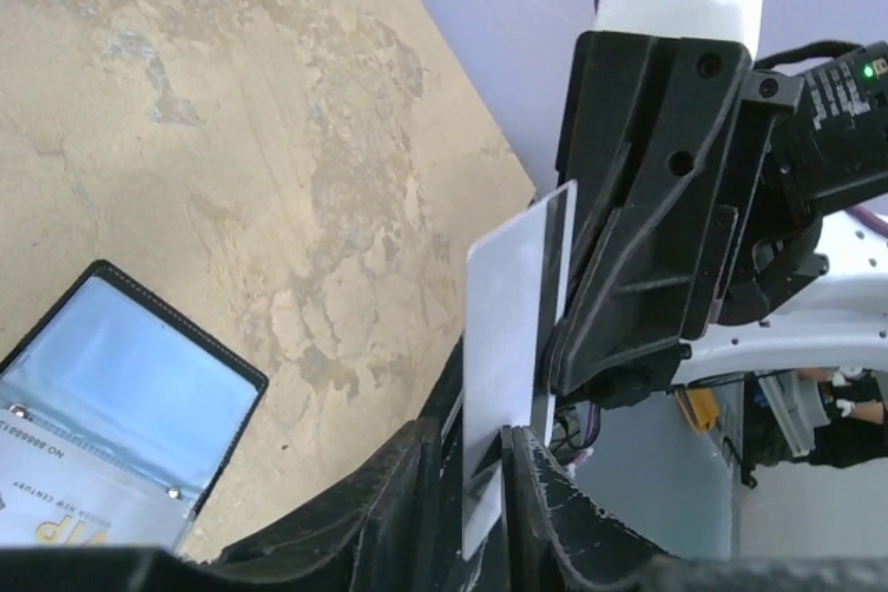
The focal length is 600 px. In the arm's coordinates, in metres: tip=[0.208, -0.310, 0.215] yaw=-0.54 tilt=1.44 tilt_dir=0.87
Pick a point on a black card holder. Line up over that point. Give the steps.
Black card holder: at (119, 381)
Where the gripper would land: (140, 533)
Offset right in the picture ≈ -0.025 m
Offset up in the picture ≈ 0.065 m
Picture right, in the arm's axes = (cos(yaw), sin(yaw)) = (cos(-0.54), sin(-0.54)) = (0.858, -0.514)
Picture up, in the arm's axes = (-sin(yaw), cos(yaw)) = (0.514, 0.858)
Move = offset right × picture right + offset up × picture up = -0.025 × (0.858, -0.514) + 0.065 × (0.514, 0.858) = (0.012, 0.069) m
Goal = tip + move = (0.208, -0.310) + (0.012, 0.069) = (0.220, -0.241) m
Length of the move = √(0.012² + 0.069²) = 0.070 m
Lined up before the move (within 0.02 m)? 0.070 ≥ 0.02, so no
